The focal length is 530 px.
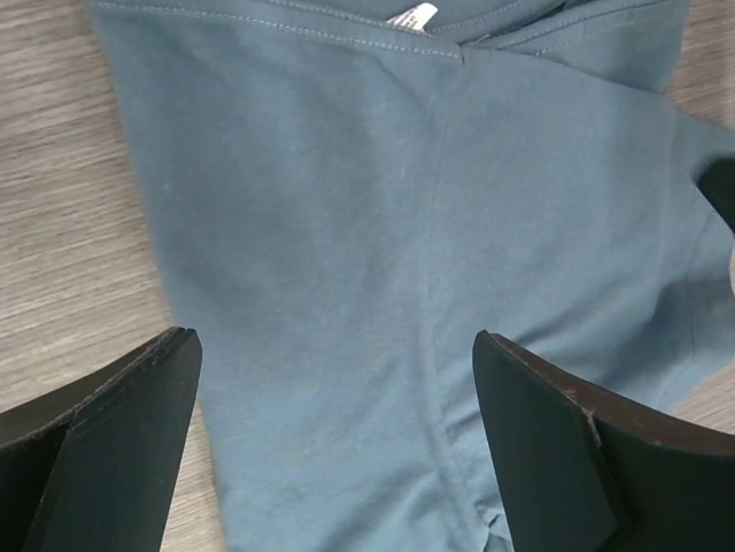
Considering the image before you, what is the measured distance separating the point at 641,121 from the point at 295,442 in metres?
0.22

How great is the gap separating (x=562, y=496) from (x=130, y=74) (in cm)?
18.1

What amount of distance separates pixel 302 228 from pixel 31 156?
0.328 feet

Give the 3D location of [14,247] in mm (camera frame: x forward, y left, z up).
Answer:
(184, 128, 10)

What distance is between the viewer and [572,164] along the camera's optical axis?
0.24 metres

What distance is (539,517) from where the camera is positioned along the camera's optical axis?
0.10 metres

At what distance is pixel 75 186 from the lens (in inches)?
7.25

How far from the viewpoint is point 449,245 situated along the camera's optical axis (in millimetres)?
233

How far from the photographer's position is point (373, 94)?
20.6cm

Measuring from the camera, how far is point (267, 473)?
9.28 inches

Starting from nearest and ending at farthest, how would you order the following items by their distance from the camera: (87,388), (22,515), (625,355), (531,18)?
(22,515) → (87,388) → (531,18) → (625,355)

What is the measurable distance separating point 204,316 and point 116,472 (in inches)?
4.81

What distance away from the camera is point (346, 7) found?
19.6 cm

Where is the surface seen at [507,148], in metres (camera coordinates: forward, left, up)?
(0.228, -0.060, 0.055)

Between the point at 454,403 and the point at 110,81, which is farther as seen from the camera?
the point at 454,403

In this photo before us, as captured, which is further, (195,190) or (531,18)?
(531,18)

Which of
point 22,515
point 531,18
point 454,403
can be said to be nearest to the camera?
point 22,515

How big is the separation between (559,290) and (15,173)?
233mm

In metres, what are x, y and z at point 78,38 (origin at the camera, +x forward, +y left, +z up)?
(0.172, 0.098, 0.080)

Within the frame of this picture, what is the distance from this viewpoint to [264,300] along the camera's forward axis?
21.6cm

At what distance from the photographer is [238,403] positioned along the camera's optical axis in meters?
0.22

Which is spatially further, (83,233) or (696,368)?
(696,368)

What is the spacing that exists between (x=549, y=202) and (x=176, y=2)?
0.17 meters
